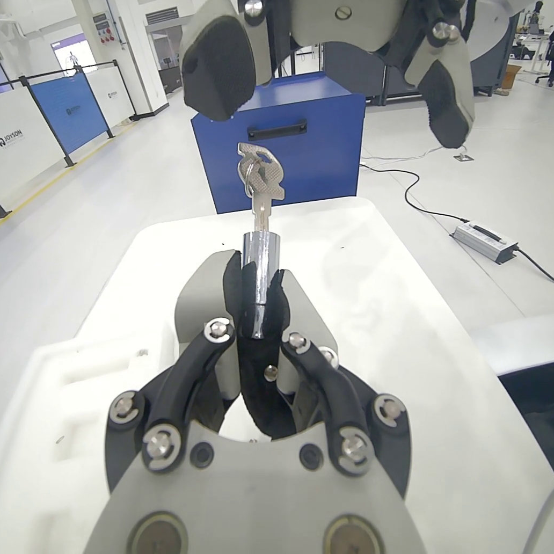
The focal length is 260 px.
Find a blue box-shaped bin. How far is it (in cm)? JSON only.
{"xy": [307, 119], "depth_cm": 58.4}
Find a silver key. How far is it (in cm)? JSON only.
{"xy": [260, 170], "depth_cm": 14.0}
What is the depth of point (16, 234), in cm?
221.5
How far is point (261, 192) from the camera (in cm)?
13.8
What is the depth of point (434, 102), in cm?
13.0
